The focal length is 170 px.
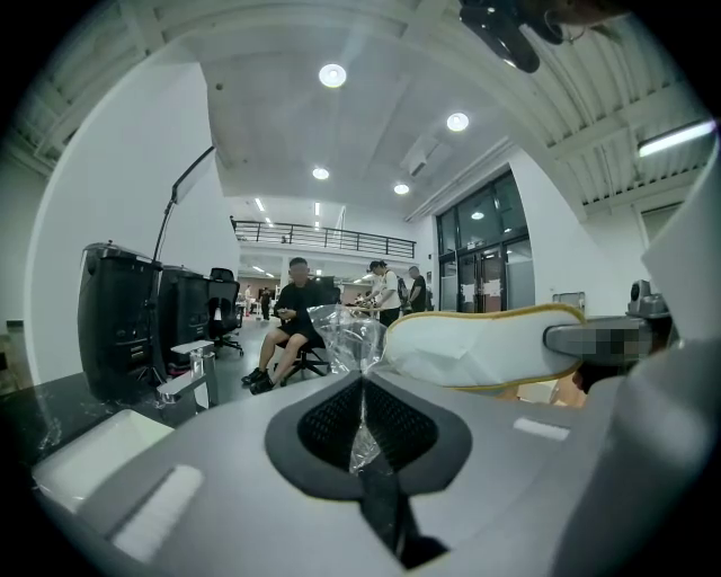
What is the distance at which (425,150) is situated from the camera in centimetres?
395.4

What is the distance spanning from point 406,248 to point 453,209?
8.220 feet

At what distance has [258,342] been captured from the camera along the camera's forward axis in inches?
111.47

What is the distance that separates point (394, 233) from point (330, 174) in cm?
357.8

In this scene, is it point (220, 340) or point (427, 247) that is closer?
point (220, 340)

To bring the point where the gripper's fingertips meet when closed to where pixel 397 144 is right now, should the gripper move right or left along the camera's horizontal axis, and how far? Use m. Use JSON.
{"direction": "right", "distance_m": 1.137}

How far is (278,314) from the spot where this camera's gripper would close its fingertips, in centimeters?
161.7

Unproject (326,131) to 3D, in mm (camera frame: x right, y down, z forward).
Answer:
(-1008, -4740, 3997)

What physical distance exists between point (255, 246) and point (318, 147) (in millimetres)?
4057

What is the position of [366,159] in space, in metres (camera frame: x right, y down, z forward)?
(0.238, -4.377, 4.960)

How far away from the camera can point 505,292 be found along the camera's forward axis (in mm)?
3601

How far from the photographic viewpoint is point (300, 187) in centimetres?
601.7

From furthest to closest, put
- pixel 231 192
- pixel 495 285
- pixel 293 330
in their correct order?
pixel 231 192 > pixel 495 285 > pixel 293 330

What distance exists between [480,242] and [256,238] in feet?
25.167

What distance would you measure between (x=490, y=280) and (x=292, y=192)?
770.5 cm

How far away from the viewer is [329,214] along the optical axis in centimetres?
745.6

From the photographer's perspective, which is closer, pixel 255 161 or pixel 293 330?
pixel 293 330

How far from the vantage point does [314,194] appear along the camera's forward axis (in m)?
6.361

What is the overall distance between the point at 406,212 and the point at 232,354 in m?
8.016

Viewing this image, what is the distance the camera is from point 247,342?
2.699m

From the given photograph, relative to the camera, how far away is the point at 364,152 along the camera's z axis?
15.438 feet

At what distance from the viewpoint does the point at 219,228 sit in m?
2.665

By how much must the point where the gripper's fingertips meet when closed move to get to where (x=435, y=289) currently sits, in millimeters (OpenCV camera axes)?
(2808, -30, 5910)

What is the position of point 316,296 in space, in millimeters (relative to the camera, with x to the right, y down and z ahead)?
(-433, 85, 1655)

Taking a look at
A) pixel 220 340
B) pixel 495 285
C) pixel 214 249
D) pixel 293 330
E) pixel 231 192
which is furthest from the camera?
pixel 231 192

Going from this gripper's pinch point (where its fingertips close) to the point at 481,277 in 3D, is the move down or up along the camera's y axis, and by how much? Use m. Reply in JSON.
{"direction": "up", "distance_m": 0.366}

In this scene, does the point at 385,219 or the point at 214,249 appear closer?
the point at 214,249
